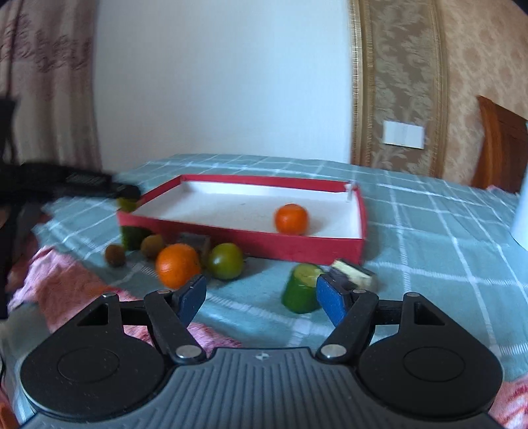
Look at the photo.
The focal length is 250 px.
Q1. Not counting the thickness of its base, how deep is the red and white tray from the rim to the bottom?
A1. About 32 millimeters

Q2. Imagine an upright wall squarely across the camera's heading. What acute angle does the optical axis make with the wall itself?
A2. About 66°

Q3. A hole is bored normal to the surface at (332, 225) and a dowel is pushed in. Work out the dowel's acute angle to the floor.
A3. About 88°

